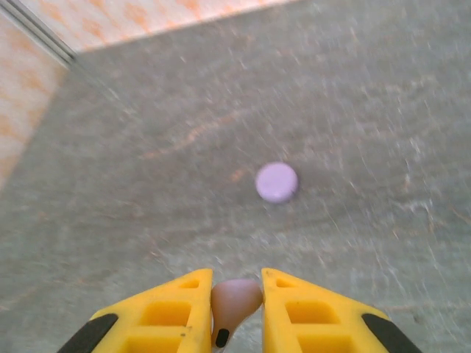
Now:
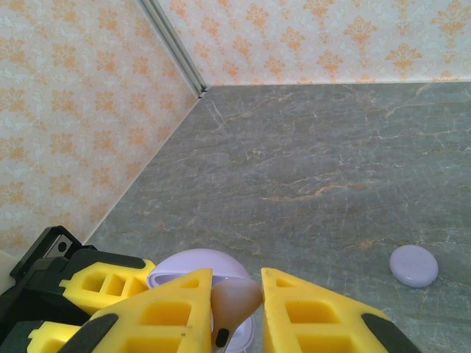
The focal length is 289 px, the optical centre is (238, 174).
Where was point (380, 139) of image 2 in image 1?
[243, 68]
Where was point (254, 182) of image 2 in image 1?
[130, 144]
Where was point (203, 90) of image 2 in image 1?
[72, 58]
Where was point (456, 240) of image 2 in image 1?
[313, 147]
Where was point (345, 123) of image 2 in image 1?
[211, 59]
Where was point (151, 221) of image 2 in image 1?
[30, 215]
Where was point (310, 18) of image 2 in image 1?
out of view
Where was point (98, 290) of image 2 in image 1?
out of view
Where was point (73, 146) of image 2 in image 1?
out of view
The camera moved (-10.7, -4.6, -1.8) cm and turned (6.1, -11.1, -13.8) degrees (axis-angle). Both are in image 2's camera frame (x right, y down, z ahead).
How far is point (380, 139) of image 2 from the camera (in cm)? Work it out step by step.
Same point in image 1: (243, 68)
Lens distortion: small
With the camera's turn undone = (243, 68) rotated by (-6.1, 11.1, 13.8) degrees = (320, 110)
Disparity in x = 320 − 380 = -60 px
Pixels from centre = 320 − 238 = 82 px
Depth = (focal length × move right − pixels from centre × move ahead) ÷ disparity = (289 × (-10.7) − 82 × (-1.8)) ÷ (-60) = (-3092.3 − (-147.6)) ÷ (-60) = -2944.7 ÷ (-60) = 49.1 cm
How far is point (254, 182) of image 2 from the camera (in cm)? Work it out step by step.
Same point in image 1: (130, 144)
Lens distortion: small
With the camera's turn undone = (130, 144) rotated by (-6.1, 11.1, 13.8) degrees = (196, 158)
Disparity in x = 196 − 254 = -58 px
Pixels from centre = 196 − 238 = -42 px
Depth = (focal length × move right − pixels from centre × move ahead) ÷ disparity = (289 × (-10.7) − (-42) × (-1.8)) ÷ (-58) = (-3092.3 − 75.6) ÷ (-58) = -3167.9 ÷ (-58) = 54.6 cm
